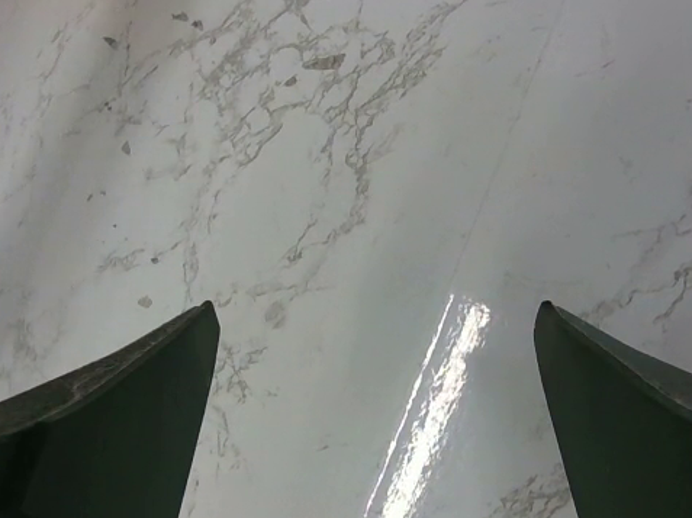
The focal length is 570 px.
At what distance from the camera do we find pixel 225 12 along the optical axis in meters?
0.346

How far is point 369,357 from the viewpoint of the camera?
25.4cm

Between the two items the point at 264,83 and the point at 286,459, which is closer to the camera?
the point at 286,459

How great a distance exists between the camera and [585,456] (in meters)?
0.115

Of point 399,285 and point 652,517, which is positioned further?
point 399,285

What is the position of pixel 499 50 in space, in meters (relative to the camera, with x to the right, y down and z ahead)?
(0.070, -0.095, 0.250)

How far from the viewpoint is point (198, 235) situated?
32.1 centimetres

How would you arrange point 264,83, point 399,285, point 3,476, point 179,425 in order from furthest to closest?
1. point 264,83
2. point 399,285
3. point 179,425
4. point 3,476

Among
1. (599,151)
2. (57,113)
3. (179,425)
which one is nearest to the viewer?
(179,425)

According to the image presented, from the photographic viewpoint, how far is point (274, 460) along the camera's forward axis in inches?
10.56

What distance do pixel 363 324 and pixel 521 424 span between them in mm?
81

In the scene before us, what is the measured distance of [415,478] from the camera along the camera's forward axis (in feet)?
0.765

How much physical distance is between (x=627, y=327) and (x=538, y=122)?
0.092 m

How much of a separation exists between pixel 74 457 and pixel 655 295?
0.629ft

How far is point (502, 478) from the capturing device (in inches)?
8.50

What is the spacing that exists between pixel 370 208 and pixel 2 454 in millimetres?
211

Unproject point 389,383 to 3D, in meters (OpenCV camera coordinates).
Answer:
(0.019, 0.054, 0.247)

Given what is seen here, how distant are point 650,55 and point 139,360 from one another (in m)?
0.218

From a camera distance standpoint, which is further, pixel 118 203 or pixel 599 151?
pixel 118 203

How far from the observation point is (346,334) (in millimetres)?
262

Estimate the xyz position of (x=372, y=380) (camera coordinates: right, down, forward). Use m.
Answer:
(0.012, 0.053, 0.251)

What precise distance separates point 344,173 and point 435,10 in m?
0.091

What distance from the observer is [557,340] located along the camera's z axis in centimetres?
13.2
